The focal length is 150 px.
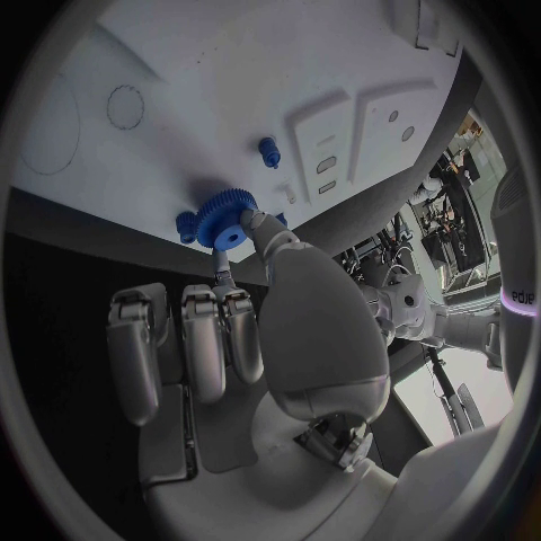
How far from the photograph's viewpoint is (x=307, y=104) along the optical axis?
8.2 cm

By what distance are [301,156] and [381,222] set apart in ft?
1.73

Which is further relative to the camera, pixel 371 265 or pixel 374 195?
pixel 371 265

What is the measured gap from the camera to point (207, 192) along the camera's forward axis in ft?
0.40

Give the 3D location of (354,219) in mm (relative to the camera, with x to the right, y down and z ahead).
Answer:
(222, -102, 335)

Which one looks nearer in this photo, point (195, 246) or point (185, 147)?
point (185, 147)

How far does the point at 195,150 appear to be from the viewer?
0.283 ft

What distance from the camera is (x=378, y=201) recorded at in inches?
11.29

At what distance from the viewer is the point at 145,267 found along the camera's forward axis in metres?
0.18

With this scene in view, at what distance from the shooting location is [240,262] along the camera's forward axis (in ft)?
1.00

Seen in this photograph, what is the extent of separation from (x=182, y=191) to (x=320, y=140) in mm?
123

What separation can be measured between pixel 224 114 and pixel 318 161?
0.308ft

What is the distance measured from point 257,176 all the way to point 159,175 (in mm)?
84

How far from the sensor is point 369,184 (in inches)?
7.72

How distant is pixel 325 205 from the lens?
220 millimetres

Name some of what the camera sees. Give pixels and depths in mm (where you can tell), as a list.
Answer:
- gear (225, 218)
- small blue peg (269, 150): 99 mm
- board (225, 91)

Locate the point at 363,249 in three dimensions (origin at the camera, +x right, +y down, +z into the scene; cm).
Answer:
(91.3, -15.2, 124.8)

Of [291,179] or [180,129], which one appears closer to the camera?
[180,129]
